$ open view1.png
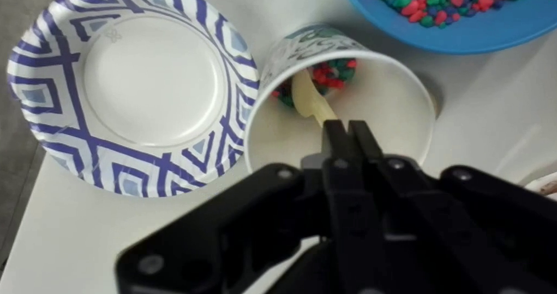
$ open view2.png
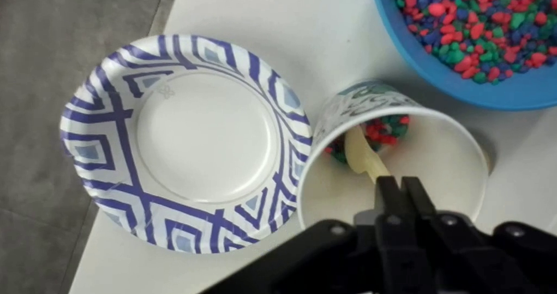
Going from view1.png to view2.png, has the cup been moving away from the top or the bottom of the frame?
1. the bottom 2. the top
2
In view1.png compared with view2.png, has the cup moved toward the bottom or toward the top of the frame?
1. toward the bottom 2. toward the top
2
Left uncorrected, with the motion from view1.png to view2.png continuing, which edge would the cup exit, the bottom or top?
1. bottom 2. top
1
